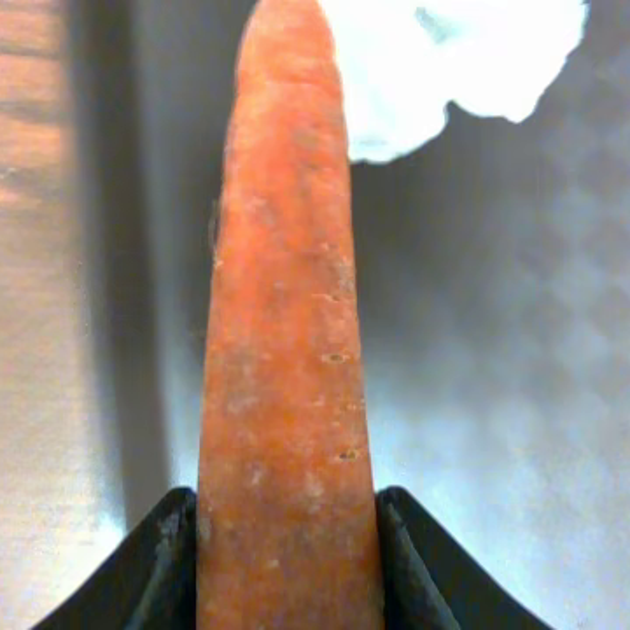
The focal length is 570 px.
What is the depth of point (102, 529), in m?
0.153
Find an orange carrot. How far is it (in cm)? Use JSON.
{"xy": [289, 552], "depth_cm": 7.6}
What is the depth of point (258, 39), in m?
0.120
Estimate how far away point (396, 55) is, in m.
0.131
